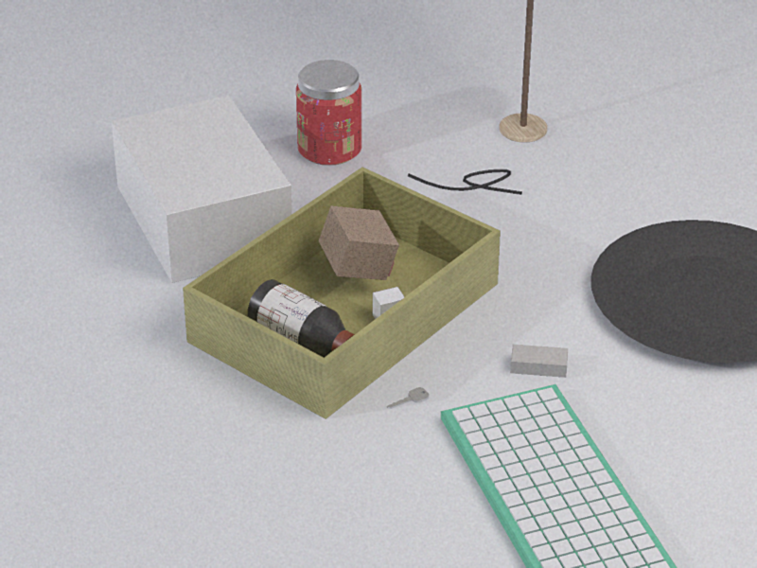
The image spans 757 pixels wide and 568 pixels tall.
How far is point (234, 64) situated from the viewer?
254.3 cm

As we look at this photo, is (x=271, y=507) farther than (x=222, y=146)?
No

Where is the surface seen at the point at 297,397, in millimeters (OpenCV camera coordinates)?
(-85, 118, 1990)

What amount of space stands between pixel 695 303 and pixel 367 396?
39.6 cm

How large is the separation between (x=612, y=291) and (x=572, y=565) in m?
0.44

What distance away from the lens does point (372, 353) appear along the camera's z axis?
1999 mm

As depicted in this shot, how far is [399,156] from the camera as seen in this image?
2.37 metres

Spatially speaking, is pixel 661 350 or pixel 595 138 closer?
pixel 661 350

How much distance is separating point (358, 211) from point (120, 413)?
1.179ft

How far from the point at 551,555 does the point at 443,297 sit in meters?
0.38

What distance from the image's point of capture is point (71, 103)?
2465 mm

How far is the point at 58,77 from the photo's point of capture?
2.52m

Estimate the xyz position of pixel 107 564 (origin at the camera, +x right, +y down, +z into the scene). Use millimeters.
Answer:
(-258, 267, 1811)

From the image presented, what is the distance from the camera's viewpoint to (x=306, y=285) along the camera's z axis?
2.15 metres

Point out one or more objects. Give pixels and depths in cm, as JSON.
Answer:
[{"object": "jar", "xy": [328, 112], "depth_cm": 229.8}, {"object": "box", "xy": [198, 183], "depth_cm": 215.1}]

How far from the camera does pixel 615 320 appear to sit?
2084 mm

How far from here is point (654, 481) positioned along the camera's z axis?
6.243 feet

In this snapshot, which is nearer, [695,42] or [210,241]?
[210,241]
